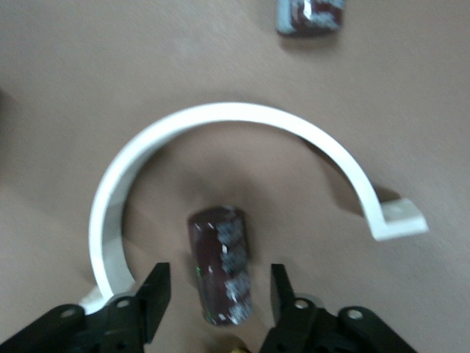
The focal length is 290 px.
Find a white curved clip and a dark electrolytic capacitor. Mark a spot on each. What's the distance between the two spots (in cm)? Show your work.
White curved clip: at (220, 118), depth: about 14.1 cm
Dark electrolytic capacitor: at (220, 265), depth: about 15.0 cm
Offset across the image: about 7.5 cm
Depth offset = 15.0 - 14.1 = 0.9 cm
Distance = sqrt(offset across the image^2 + depth offset^2) = sqrt(7.5^2 + 0.9^2) = 7.6 cm
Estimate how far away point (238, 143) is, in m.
0.161
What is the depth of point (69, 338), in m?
0.100
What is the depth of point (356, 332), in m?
0.096
